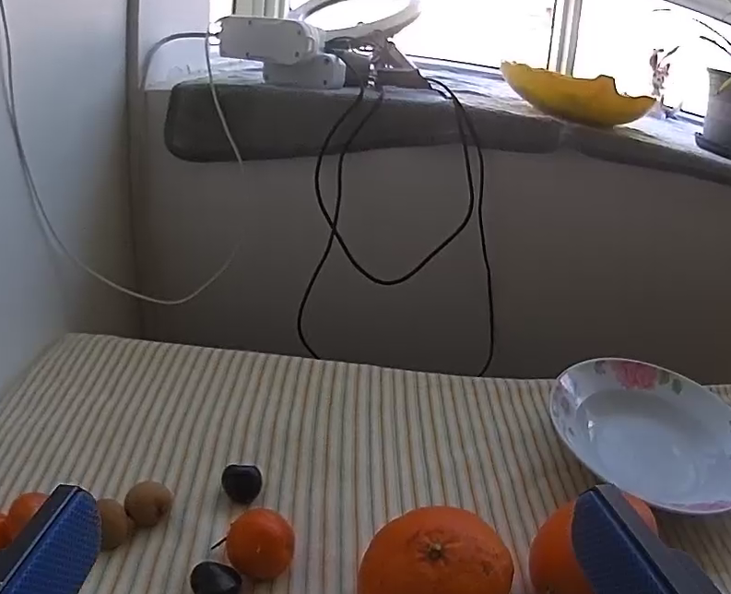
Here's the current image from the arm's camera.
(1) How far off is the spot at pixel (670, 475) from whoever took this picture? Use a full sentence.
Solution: Seen from the camera, the spot at pixel (670, 475) lies at a depth of 14.0 inches.
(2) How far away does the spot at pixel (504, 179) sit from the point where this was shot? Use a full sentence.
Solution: The spot at pixel (504, 179) has a depth from the camera of 23.1 inches.
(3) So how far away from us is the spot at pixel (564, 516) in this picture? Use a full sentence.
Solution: Looking through the camera, the spot at pixel (564, 516) is about 10.4 inches away.
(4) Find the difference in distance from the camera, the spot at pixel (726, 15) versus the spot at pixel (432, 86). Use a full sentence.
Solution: The front-to-back separation from the spot at pixel (432, 86) back to the spot at pixel (726, 15) is 20.3 inches.
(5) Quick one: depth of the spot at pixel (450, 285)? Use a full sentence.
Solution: The distance between the lens and the spot at pixel (450, 285) is 25.1 inches.
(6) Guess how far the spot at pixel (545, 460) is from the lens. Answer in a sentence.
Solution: The distance between the camera and the spot at pixel (545, 460) comes out to 14.8 inches.
